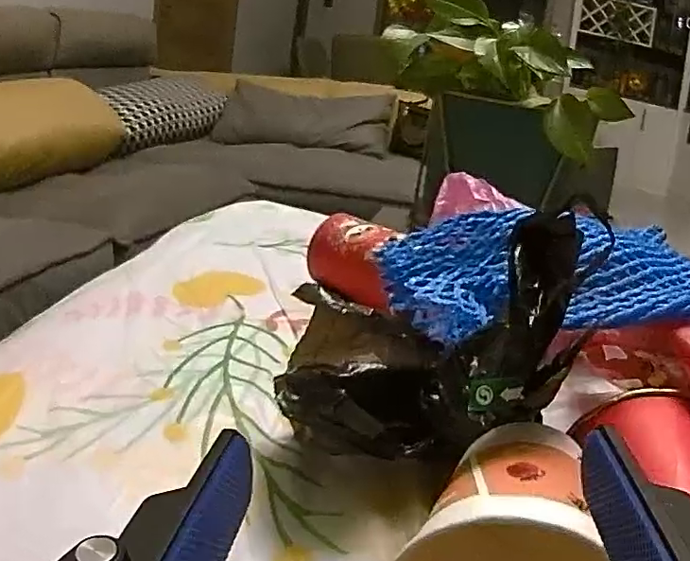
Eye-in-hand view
Q: At which pixel can you see the black bag, and how far away, in cm?
A: (x=405, y=374), 21.4 centimetres
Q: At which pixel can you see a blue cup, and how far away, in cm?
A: no blue cup visible
Q: Find a potted plant. Give the pixel, then the depth in cm.
A: (x=508, y=90), 54.1 centimetres
Q: Distance of the surface at (x=370, y=233) relative to the red cup at (x=679, y=449) in cm?
A: 23.1 centimetres
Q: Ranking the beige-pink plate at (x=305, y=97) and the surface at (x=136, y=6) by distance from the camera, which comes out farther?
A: no beige-pink plate in view
Q: Depth of the surface at (x=689, y=133) from the viewer in cm?
A: 386.8 centimetres
